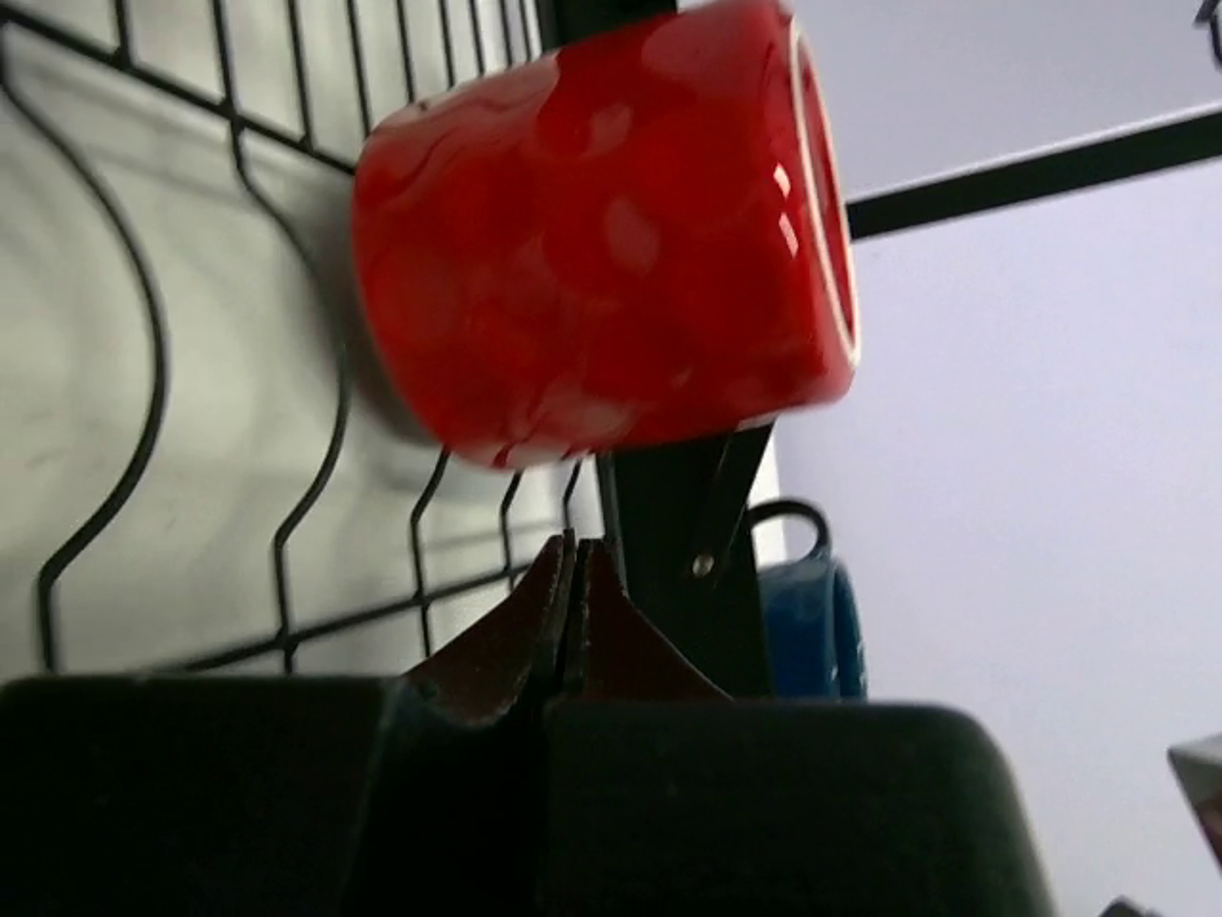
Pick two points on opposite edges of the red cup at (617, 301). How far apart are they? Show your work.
Actual size ≈ 7.8 cm
Edges: (557, 51), (651, 443)
Size in pixels = √((651 - 557)² + (443 - 51)²) = 403 px
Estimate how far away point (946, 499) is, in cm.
61.8
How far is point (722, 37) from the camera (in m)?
0.122
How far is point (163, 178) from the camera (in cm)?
13.2
